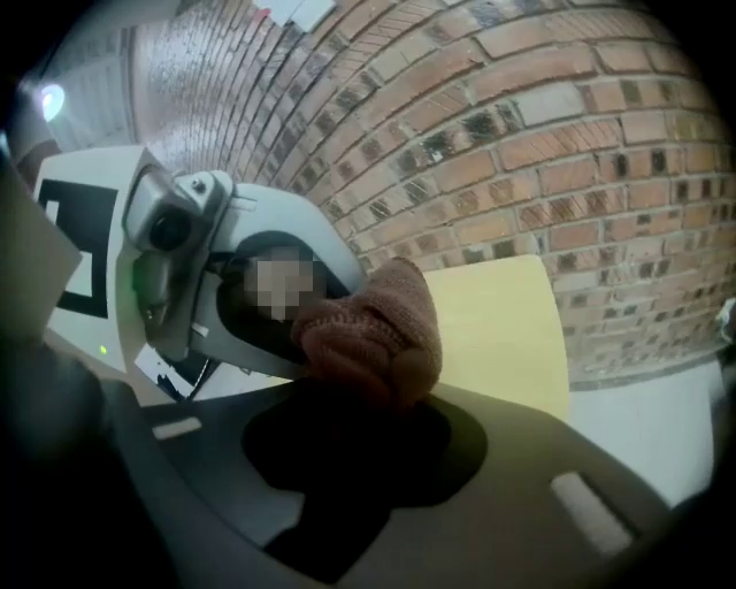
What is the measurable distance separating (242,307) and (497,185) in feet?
1.287

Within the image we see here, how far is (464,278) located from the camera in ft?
1.134

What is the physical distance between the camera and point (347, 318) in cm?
8.3

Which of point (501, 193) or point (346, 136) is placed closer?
point (501, 193)

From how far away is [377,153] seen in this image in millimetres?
308

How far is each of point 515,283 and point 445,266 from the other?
0.180m

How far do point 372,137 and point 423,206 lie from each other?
18.0 centimetres

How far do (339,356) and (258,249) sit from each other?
0.067 meters

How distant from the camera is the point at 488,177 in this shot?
0.800 ft

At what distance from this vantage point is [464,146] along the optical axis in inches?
9.01

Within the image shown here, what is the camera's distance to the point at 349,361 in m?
0.073

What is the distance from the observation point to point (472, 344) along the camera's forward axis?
22.6 cm

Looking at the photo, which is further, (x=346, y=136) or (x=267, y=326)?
(x=346, y=136)

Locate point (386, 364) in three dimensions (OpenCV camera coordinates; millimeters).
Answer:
(8, 32, 70)

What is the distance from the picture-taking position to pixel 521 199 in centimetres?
23.4

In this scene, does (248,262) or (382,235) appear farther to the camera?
(382,235)

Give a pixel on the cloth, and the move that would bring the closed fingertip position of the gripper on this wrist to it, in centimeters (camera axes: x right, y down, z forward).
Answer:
[374,328], offset (0.9, -3.5, -3.1)

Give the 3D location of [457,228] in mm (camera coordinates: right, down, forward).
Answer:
(188, -127, 339)
